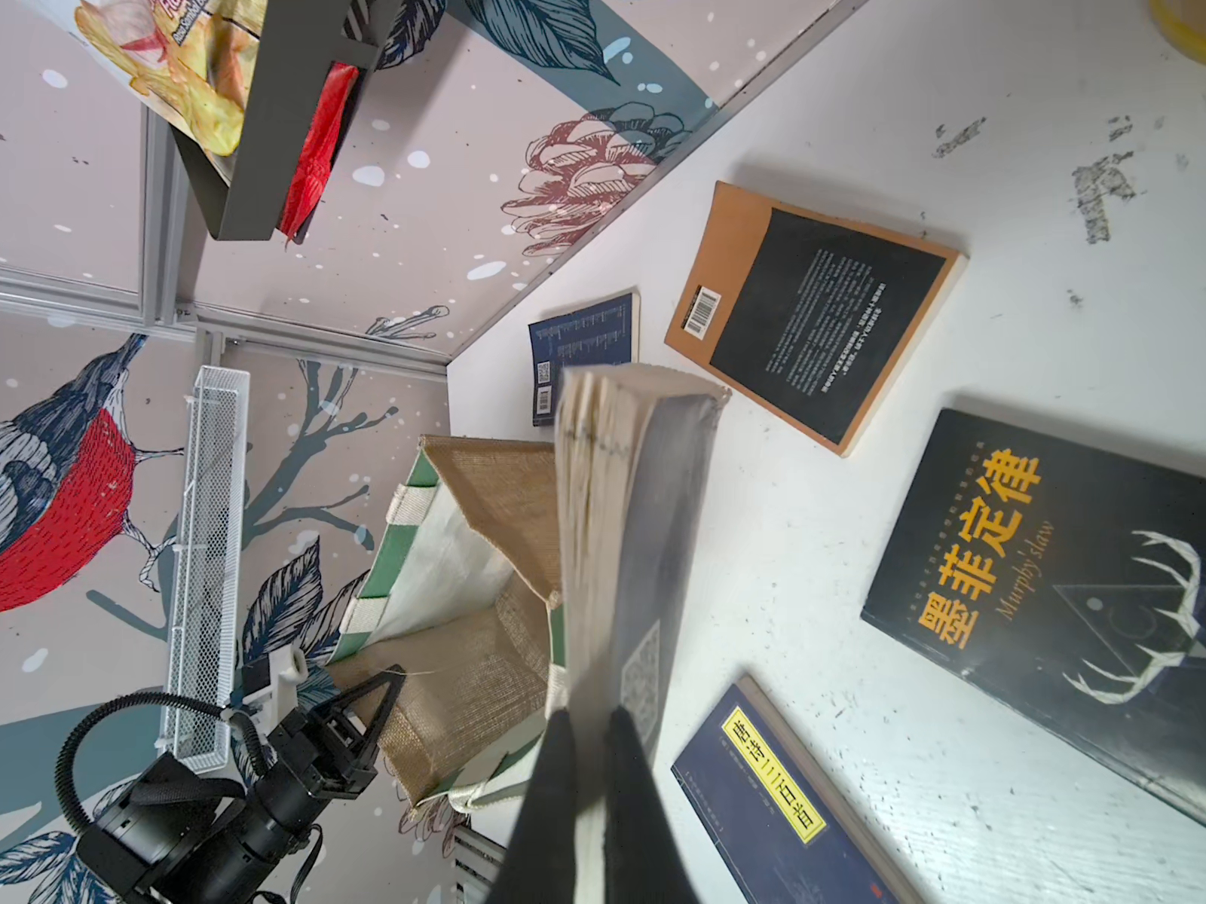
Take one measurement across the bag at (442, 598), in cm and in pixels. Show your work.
Real size ~ 30.4 cm
Endpoints: (435, 437), (453, 806)
Size in the image = sqrt((453 - 435)**2 + (806 - 437)**2) = 369 px
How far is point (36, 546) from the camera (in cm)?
59.2
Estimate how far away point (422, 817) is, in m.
0.79
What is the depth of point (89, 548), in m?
0.62
